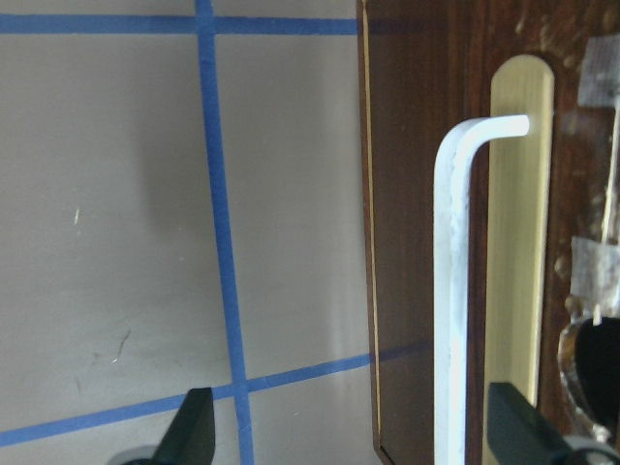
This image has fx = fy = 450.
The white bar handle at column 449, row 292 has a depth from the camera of 6.9 inches.
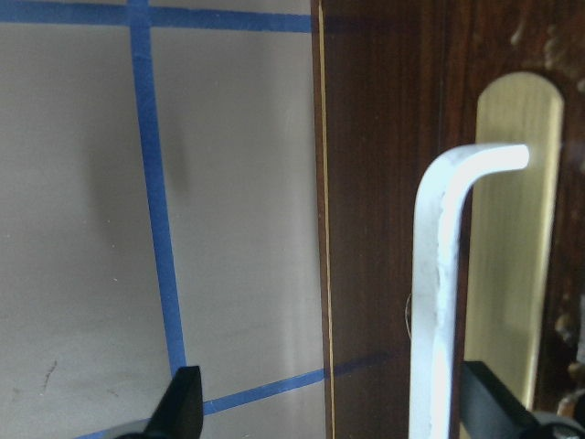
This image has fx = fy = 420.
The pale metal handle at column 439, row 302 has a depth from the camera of 5.2 inches.
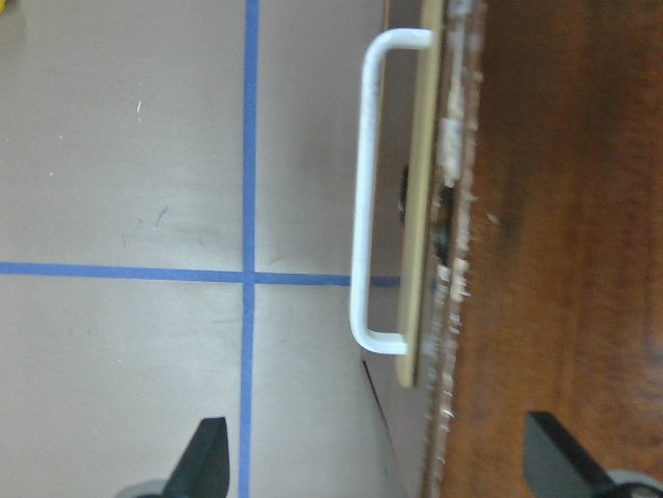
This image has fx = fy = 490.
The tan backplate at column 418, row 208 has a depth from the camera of 9.0 inches.
